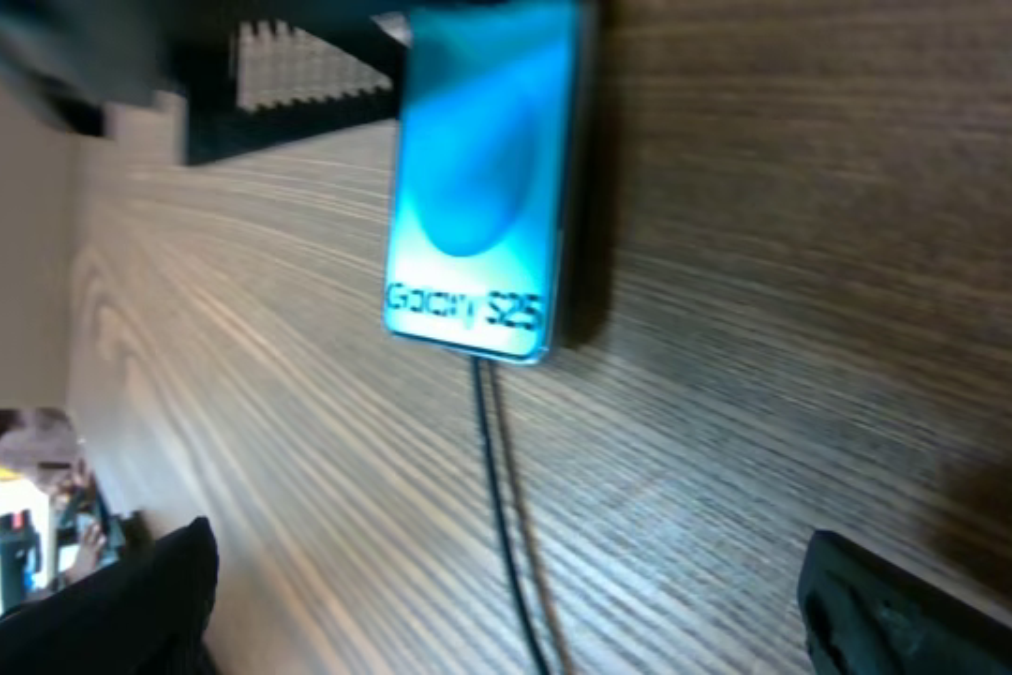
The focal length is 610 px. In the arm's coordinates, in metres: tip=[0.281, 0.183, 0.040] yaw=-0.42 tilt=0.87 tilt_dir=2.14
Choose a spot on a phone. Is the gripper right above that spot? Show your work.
Phone: at (497, 85)
Going straight down, the gripper lands at: (685, 496)
Gap right in the picture ~ -0.044 m
Gap up in the picture ~ 0.099 m
Picture right, in the arm's axes = (cos(yaw), sin(yaw)) = (cos(-0.42), sin(-0.42)) = (0.913, -0.408)
Picture up, in the arm's axes = (-sin(yaw), cos(yaw)) = (0.408, 0.913)
Move = gap right * picture right + gap up * picture up = -0.044 * (0.913, -0.408) + 0.099 * (0.408, 0.913) = (0.000, 0.108) m
New position = tip + move = (0.281, 0.183) + (0.000, 0.108) = (0.281, 0.291) m
Length of the move = sqrt(0.000**2 + 0.108**2) = 0.108 m
Lined up (within 0.02 m)? 0.108 >= 0.02, so no
